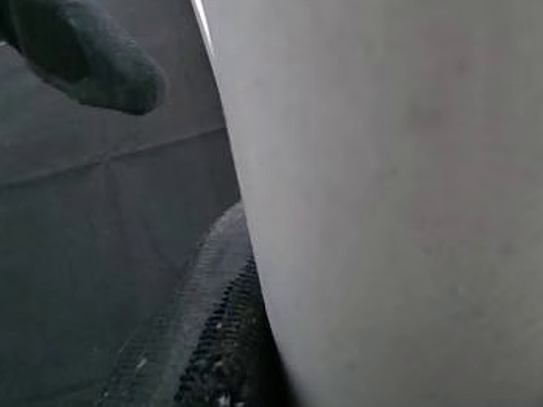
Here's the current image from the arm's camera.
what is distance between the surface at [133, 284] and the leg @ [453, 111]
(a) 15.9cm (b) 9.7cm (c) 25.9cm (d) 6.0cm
c
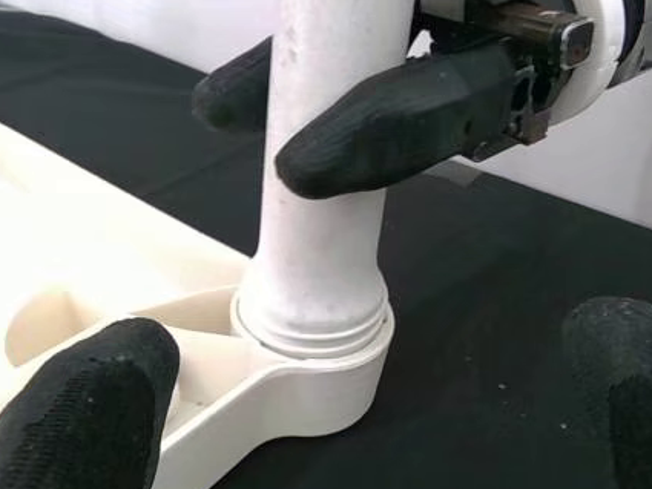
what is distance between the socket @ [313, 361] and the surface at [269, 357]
1.7cm
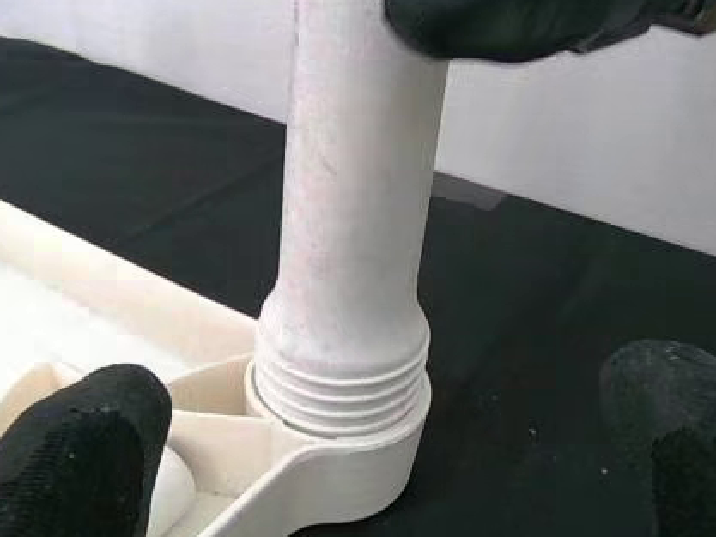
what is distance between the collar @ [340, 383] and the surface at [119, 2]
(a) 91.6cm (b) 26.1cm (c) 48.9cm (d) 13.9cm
c
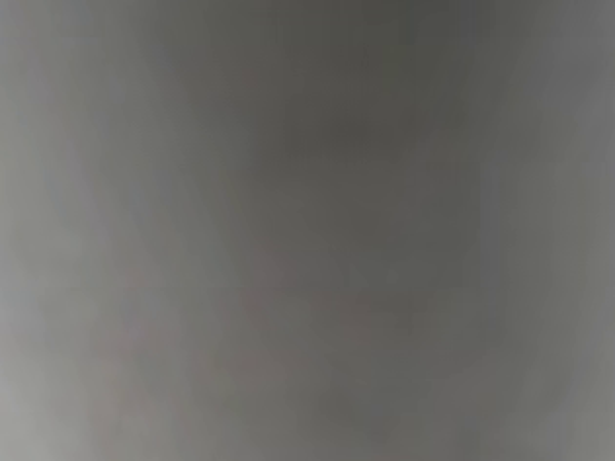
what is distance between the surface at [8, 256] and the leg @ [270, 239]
1.6cm
